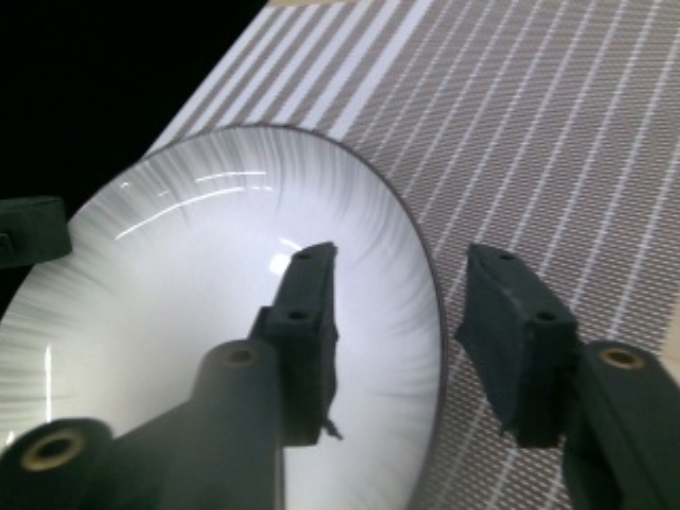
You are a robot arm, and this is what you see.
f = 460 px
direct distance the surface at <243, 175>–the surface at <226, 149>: 1.2 cm
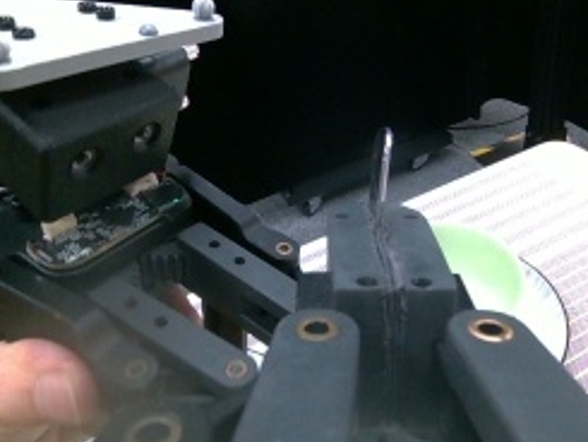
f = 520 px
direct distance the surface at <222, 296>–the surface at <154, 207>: 3.4 cm
